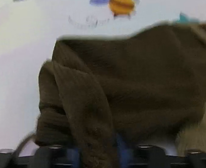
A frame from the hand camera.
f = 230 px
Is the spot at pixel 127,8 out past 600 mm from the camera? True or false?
False.

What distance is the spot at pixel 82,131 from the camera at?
About 13.5 cm.

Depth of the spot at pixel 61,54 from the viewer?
About 17.9 cm.

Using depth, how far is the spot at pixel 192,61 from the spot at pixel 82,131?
About 14.5 cm.

